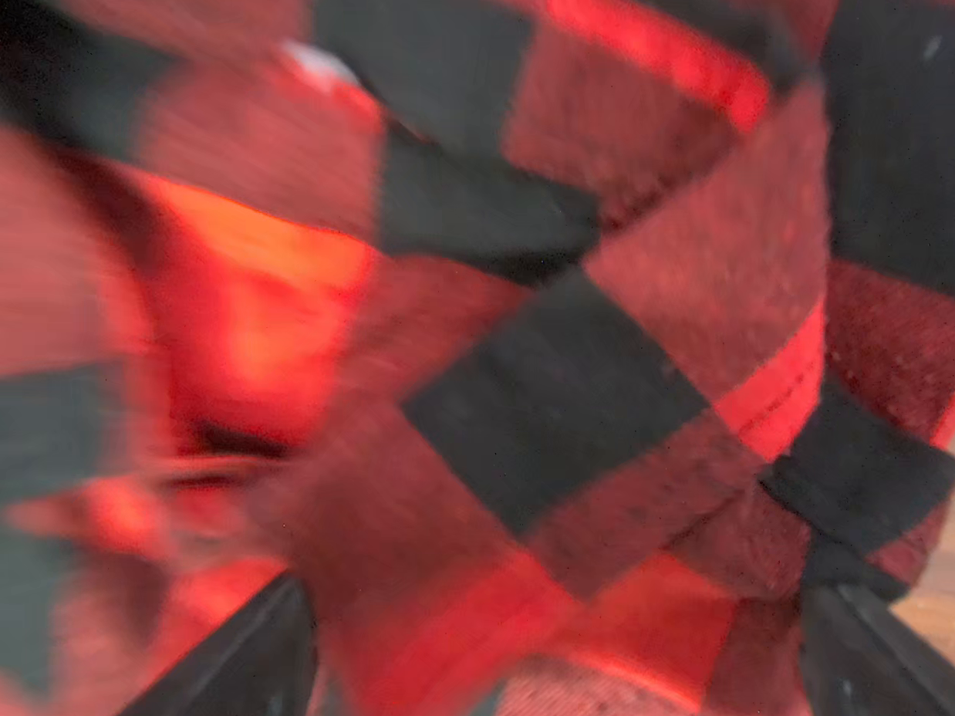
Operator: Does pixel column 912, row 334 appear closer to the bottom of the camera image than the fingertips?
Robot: No.
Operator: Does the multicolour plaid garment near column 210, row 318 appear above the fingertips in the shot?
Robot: Yes.
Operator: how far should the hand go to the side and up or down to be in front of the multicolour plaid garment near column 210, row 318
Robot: Left: 6.0cm / up: 4.0cm.
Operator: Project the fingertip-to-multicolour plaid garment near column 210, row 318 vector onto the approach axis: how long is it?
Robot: 2.4cm.
